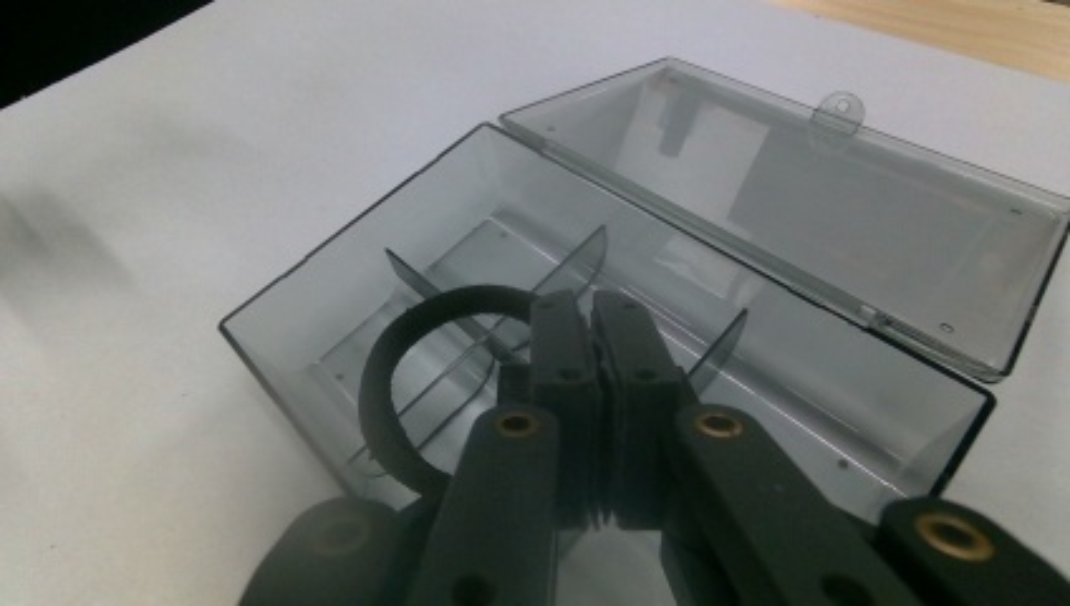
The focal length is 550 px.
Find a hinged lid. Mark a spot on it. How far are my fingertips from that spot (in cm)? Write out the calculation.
Where the fingertips would meet: at (577, 334), depth ≈ 11.2 cm
Hinged lid: at (904, 236), depth ≈ 20.5 cm
Ahead = object depth - fingertip depth = 20.5 - 11.2 = 9.3 cm
Right of the fingertips ≈ 13.1 cm
Down from the fingertips ≈ -3.1 cm
Total distance = √(ahead² + right² + down²) = √(9.3² + 13.1² + (-3.1)²) = 16.4 cm
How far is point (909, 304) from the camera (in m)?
0.190
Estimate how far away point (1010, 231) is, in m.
0.199
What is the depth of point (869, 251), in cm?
20.4
